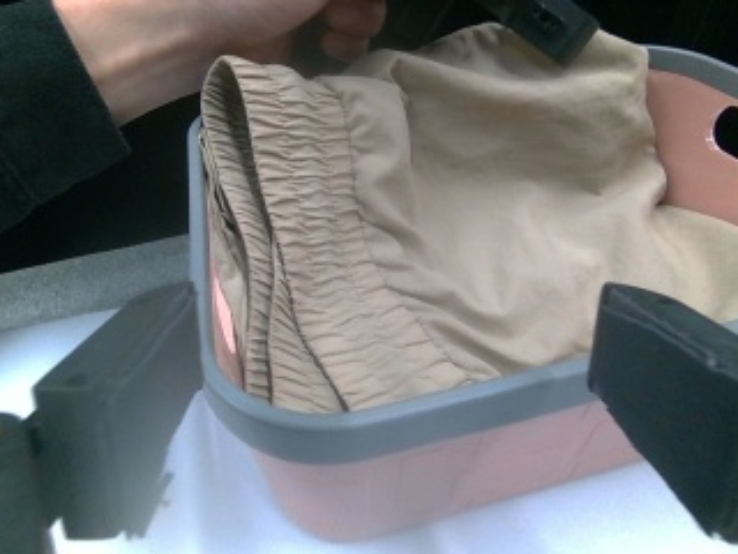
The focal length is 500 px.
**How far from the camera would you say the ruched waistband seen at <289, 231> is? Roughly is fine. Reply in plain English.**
Somewhere near 8 in.

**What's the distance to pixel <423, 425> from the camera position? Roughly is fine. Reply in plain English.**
About 4 in from the camera.

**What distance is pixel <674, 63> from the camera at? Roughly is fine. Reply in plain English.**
The camera is 11 in from pixel <674, 63>.

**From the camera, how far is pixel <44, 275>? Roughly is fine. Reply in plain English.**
Maybe 53 in.

